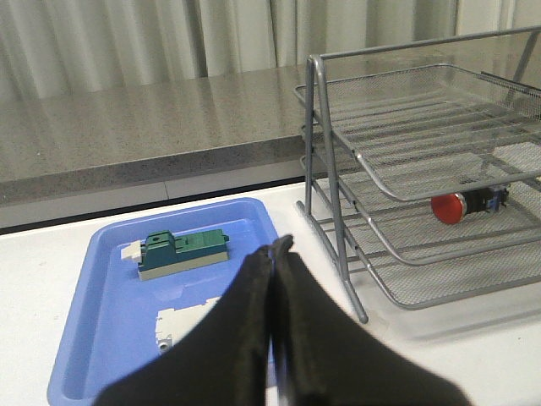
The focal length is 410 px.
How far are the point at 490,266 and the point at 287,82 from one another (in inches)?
28.93

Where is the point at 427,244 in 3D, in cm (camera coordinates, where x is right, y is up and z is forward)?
(20.1, -7.7, 53.6)

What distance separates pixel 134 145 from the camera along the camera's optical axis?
767mm

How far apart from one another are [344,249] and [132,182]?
410 millimetres

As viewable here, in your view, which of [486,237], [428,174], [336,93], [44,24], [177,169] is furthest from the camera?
[44,24]

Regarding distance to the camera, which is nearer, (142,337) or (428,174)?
(428,174)

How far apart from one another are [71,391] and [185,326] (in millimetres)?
116

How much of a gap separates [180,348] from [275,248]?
2.27 inches

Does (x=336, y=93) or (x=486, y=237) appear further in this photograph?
(x=336, y=93)

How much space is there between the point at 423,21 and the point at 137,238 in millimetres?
1119

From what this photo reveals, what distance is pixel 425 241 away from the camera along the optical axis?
0.543 meters

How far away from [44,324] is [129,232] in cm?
17.3

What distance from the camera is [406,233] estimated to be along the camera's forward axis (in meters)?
0.563

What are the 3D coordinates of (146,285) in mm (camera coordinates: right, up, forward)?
(-164, -133, 548)

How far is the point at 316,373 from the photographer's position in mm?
61

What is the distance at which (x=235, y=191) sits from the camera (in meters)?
0.772

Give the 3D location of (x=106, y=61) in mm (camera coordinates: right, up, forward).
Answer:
(-469, 349, 1188)

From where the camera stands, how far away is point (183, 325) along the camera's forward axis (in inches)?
16.91

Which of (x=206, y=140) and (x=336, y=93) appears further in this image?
(x=206, y=140)

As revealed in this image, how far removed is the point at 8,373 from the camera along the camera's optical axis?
0.447 metres

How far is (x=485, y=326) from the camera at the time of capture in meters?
0.431

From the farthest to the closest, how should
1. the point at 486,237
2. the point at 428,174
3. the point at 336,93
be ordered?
the point at 336,93, the point at 486,237, the point at 428,174

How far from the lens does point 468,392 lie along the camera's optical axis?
0.373 m
